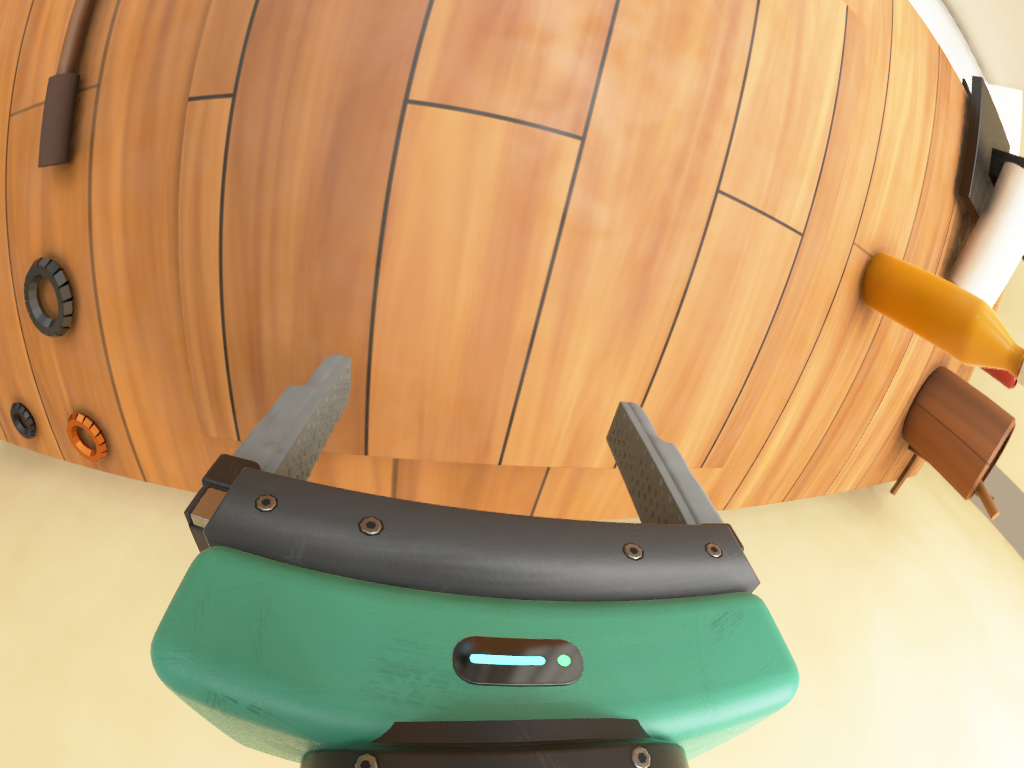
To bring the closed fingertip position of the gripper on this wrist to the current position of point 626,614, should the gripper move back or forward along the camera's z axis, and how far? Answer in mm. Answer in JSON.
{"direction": "back", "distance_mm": 105}

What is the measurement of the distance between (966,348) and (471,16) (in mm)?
449

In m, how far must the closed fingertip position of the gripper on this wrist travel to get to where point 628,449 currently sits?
0.060

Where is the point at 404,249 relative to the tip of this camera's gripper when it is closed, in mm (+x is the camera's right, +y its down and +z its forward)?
(-43, -74, 28)

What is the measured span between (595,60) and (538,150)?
2.35 inches

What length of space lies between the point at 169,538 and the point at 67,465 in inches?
9.22

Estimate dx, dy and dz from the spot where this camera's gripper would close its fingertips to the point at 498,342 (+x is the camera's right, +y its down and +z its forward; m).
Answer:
(0.003, -0.030, 0.064)

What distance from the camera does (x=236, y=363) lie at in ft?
0.662

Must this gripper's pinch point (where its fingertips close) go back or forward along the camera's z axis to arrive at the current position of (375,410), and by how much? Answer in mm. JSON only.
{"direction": "forward", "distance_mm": 71}

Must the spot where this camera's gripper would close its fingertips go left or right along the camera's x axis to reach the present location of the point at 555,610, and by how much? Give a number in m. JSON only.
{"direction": "right", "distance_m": 0.018}

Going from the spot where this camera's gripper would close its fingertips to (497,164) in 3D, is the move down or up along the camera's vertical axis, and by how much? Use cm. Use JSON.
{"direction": "up", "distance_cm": 11.4}

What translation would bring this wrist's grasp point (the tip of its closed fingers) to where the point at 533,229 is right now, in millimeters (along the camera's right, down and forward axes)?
(22, -86, 35)

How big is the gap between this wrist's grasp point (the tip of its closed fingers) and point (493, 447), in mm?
108

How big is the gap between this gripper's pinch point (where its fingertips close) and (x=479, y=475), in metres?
0.187

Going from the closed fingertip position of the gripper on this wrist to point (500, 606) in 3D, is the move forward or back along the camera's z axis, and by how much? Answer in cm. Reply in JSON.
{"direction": "back", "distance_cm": 10.7}

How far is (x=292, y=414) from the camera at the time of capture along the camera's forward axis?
109 mm

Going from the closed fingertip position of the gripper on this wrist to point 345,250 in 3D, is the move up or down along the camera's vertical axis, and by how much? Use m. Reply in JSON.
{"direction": "up", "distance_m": 0.074}

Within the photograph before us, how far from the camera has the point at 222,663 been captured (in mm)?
35

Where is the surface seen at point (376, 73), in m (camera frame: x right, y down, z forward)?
(-0.063, -0.145, 0.145)

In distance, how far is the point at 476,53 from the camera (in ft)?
0.486
